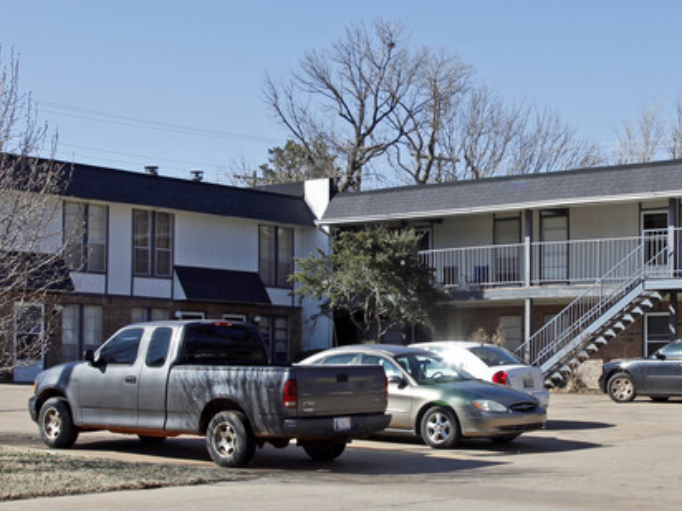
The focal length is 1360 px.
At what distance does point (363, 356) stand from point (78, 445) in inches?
175

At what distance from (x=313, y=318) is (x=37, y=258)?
25.3m

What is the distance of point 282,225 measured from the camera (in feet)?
147

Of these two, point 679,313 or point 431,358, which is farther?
point 679,313

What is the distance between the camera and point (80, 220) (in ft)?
110

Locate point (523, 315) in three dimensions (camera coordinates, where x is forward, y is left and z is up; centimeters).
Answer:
(4020, -547, -178)

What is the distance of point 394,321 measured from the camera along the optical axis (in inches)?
1537

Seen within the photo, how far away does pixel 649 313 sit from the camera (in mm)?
36317

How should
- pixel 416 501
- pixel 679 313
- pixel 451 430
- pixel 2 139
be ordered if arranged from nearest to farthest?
1. pixel 416 501
2. pixel 2 139
3. pixel 451 430
4. pixel 679 313

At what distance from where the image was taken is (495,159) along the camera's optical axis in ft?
215

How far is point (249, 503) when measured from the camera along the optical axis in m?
13.1

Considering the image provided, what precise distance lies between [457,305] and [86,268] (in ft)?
35.4

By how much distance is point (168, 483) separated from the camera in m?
14.4

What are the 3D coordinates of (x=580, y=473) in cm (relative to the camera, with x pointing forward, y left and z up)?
(1641, -293, -268)

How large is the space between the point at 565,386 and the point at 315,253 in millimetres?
12957

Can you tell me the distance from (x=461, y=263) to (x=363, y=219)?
13.4ft

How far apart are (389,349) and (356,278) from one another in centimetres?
1705

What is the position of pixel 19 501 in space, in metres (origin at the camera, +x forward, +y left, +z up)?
(13.34, 3.08, -2.37)

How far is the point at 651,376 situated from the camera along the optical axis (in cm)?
2873

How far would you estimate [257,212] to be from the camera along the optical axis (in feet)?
142

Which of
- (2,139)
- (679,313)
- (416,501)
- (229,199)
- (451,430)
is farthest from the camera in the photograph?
(229,199)

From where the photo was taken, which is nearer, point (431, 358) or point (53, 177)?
point (53, 177)

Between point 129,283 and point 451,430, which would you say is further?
point 129,283
